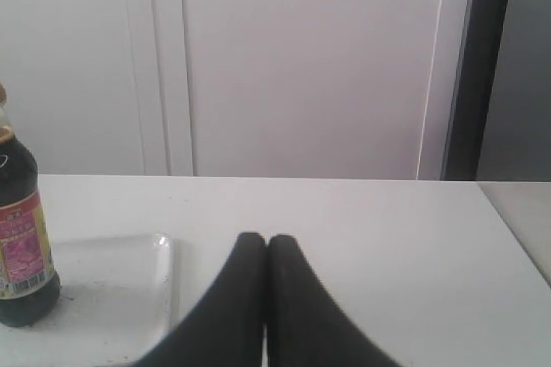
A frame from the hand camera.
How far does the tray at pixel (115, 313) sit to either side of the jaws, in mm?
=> 144 millimetres to the left
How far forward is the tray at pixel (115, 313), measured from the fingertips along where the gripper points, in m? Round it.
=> 0.30 metres
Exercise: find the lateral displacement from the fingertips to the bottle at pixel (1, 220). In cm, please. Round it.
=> 22 centimetres to the left
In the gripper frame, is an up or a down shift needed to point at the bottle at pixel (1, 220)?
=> down
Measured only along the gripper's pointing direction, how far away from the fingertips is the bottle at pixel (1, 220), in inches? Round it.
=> 11 inches
